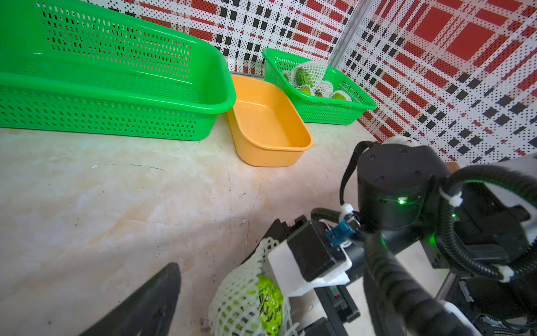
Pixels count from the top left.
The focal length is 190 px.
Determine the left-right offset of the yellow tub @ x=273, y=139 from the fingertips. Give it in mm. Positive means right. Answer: 5
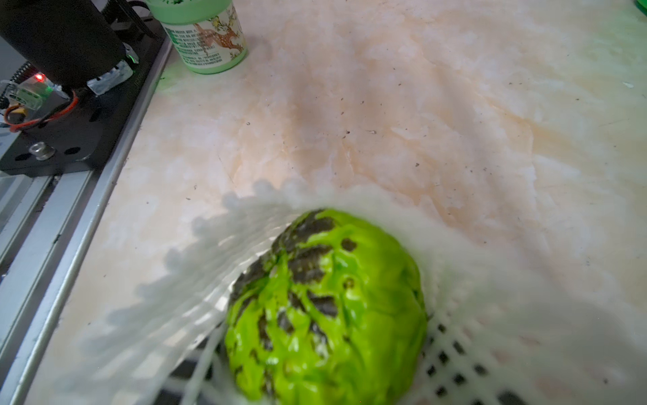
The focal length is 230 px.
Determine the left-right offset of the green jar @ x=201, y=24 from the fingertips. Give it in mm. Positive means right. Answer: -103
